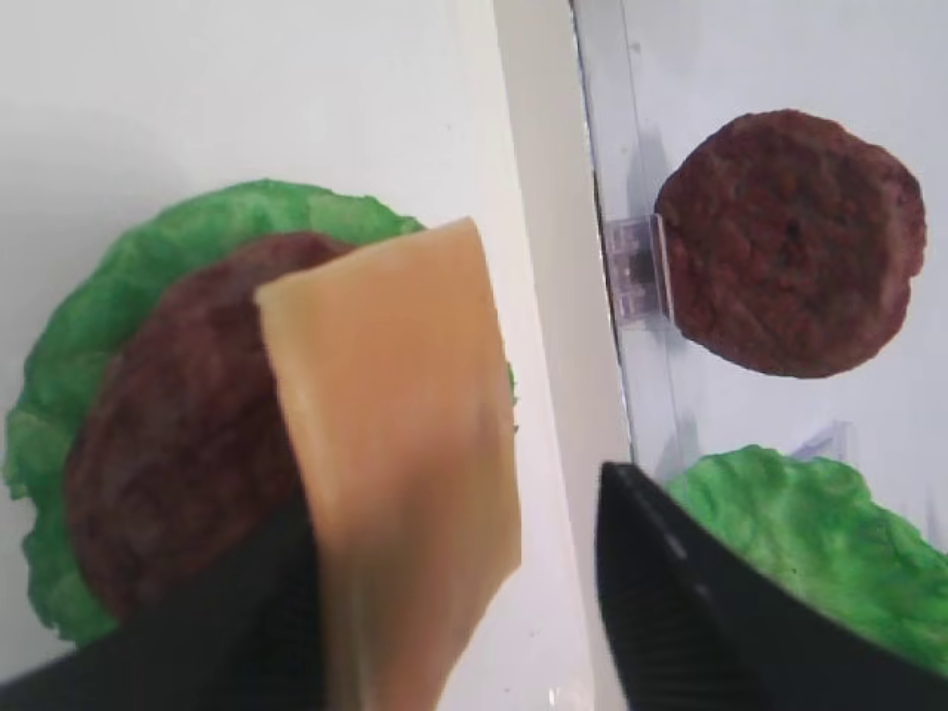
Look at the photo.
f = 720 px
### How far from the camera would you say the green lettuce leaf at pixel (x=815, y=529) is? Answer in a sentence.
The green lettuce leaf at pixel (x=815, y=529) has a depth from the camera of 9.6 inches.

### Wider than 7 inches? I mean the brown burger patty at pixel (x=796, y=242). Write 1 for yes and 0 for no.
0

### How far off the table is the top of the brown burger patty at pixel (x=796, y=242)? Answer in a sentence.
Measured up from the table, the highest point of the brown burger patty at pixel (x=796, y=242) is at 3.4 inches.

